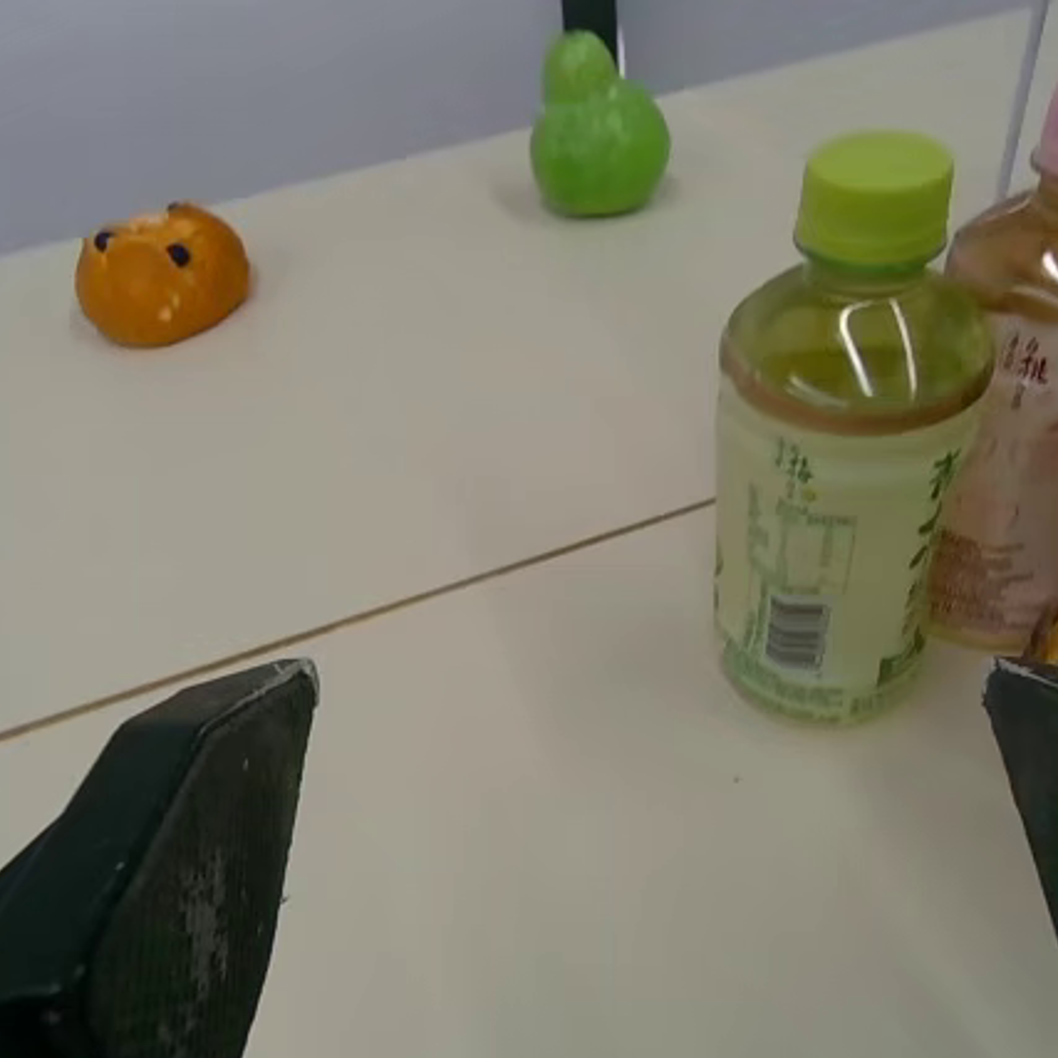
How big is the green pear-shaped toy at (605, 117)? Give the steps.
Physical size ≈ 7.4 cm
Edge pixels: (587, 216), (615, 65)
Size in the image = √((615 − 587)² + (216 − 65)²) = 154 px
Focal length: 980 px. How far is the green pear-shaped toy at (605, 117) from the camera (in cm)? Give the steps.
Depth = focal length × physical size / size in the image = 980 × 7.4 / 154 = 47.1 cm
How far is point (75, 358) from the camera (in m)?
0.47
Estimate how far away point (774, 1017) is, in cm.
21.8
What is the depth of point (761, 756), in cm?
27.1
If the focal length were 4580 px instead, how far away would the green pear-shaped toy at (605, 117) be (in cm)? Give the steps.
Depth = focal length × physical size / size in the image = 4580 × 7.4 / 154 = 220.1 cm
